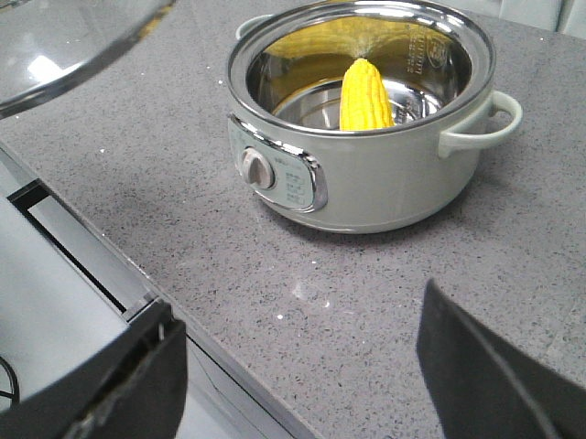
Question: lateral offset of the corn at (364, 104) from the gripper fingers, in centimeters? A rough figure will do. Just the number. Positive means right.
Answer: 6

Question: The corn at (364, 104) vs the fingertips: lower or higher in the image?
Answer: higher

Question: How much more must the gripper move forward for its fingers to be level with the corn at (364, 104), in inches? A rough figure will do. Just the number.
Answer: 13

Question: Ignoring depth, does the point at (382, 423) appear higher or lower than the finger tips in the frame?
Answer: lower

